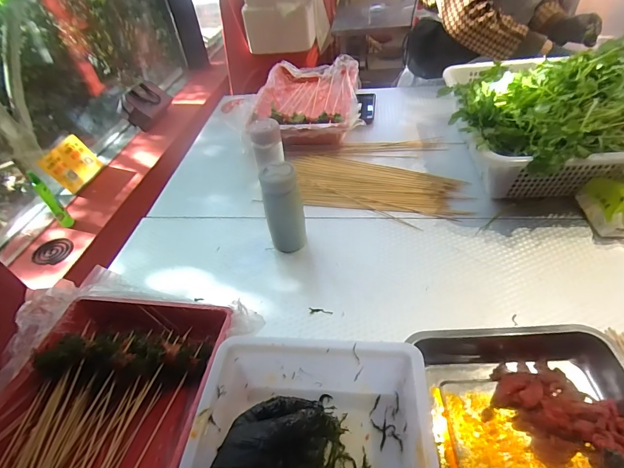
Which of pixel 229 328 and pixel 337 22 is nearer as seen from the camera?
pixel 229 328

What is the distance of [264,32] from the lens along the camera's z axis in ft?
4.920

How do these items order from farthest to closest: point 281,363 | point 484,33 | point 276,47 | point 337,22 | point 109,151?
point 337,22, point 276,47, point 109,151, point 484,33, point 281,363

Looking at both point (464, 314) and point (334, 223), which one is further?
point (334, 223)

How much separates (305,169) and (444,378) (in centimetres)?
51.1

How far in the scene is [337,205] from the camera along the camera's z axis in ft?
2.358

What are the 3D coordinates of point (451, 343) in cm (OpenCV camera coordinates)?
(19.2, 15.1, 49.2)

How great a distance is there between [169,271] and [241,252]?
13.3 cm

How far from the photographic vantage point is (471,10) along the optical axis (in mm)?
893

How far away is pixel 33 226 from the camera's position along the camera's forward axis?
43.72 inches

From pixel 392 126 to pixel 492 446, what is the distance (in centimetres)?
74.4

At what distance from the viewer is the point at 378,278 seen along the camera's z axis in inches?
23.82

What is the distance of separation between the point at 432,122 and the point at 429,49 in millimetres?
306

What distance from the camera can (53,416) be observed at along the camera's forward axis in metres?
0.414

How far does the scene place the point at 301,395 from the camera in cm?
47.9

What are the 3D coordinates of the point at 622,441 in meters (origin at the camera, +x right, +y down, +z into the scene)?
(0.332, 0.222, 0.383)

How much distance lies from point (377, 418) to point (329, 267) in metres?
0.256

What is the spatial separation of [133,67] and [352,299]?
2.523 meters

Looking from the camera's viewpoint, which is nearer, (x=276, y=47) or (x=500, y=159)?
(x=500, y=159)

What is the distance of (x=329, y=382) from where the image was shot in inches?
18.16

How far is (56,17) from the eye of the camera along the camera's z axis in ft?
6.667

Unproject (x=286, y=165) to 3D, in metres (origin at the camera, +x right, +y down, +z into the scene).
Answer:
(-0.040, -0.108, 0.563)

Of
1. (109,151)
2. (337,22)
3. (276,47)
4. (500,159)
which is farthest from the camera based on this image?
(337,22)
